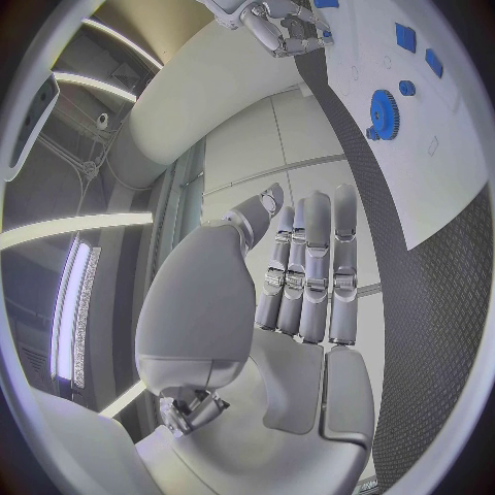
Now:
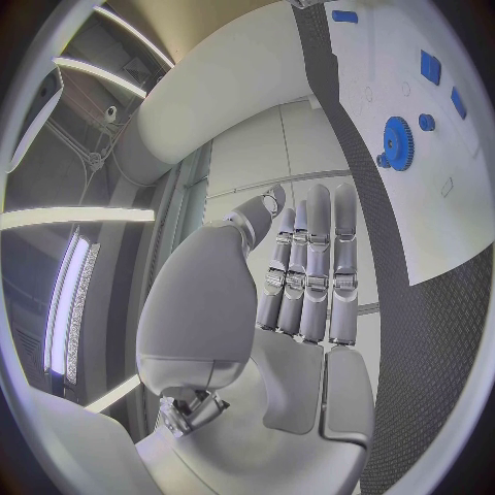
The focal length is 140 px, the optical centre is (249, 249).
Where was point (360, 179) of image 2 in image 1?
[353, 157]
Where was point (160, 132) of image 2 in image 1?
[153, 134]
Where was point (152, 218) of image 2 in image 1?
[150, 220]
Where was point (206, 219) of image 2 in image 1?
[204, 217]
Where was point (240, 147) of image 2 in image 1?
[234, 142]
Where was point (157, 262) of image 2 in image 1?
[157, 264]
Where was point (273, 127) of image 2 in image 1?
[266, 118]
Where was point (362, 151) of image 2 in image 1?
[353, 128]
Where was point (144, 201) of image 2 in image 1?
[141, 204]
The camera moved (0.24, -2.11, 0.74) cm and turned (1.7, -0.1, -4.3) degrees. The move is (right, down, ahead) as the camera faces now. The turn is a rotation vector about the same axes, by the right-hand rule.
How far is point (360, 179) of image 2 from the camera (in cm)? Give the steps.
Same point in image 1: (353, 157)
Lens distortion: too large to triangulate
Depth by eye ≈ 27.0 cm
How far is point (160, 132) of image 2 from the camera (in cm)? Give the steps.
Same point in image 1: (153, 134)
Lens distortion: too large to triangulate
Depth by eye ≈ 116.8 cm
